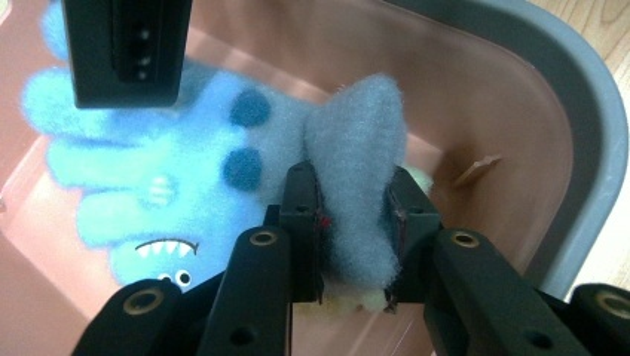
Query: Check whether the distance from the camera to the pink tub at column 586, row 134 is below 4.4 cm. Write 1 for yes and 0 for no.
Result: 0
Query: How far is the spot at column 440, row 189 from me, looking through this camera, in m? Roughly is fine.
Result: 0.15 m
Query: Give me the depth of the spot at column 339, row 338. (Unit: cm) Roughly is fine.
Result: 14 cm
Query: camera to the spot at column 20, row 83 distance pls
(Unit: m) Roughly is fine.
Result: 0.19 m
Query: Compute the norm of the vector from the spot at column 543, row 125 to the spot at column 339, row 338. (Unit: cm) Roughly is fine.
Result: 12 cm
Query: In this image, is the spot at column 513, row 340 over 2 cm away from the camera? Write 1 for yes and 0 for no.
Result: 1
